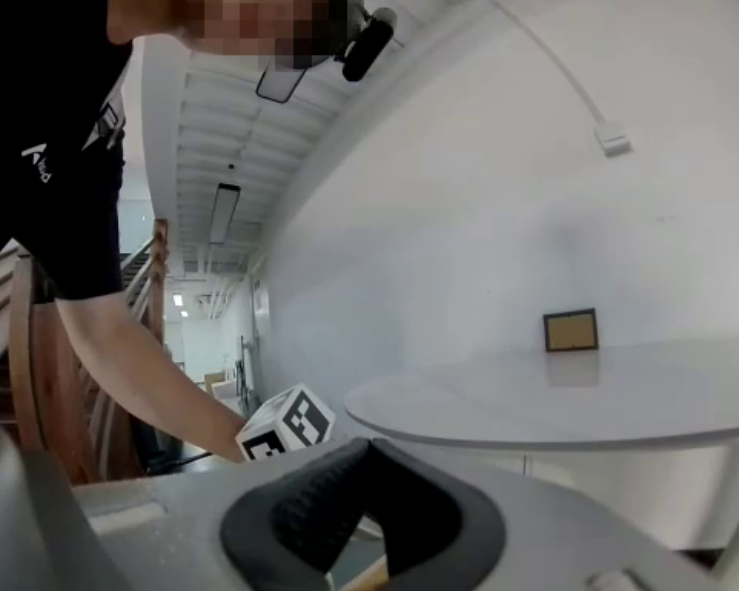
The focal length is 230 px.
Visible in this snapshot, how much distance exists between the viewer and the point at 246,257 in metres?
4.509

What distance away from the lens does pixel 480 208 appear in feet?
2.886

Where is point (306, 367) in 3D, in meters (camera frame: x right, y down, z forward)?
(-0.615, 0.694, 2.129)

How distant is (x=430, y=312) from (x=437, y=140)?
0.875 metres

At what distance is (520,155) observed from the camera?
0.744 meters

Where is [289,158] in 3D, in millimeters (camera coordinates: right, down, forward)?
(-916, -1605, 2463)

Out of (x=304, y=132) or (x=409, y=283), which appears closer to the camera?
(x=409, y=283)

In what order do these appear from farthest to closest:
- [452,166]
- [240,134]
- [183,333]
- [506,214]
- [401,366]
1. [183,333]
2. [240,134]
3. [401,366]
4. [452,166]
5. [506,214]

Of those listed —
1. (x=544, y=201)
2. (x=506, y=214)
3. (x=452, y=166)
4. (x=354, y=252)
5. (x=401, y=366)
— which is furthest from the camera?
(x=354, y=252)

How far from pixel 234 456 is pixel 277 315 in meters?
2.837

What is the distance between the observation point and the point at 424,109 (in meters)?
1.136

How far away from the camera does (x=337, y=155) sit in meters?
1.881

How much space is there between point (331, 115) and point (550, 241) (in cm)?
226.7

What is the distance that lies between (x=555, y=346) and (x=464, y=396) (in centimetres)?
48.9

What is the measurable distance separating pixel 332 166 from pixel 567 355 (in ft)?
6.878

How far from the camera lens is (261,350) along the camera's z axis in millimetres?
3502

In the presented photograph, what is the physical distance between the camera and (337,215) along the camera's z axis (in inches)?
70.37

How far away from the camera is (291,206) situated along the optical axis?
2661 mm

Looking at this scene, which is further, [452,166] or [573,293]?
[452,166]

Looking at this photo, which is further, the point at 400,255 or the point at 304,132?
the point at 304,132

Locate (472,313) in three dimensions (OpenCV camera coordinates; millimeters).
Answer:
(414, 69, 884)

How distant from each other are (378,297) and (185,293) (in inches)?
197.17

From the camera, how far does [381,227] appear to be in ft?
4.476
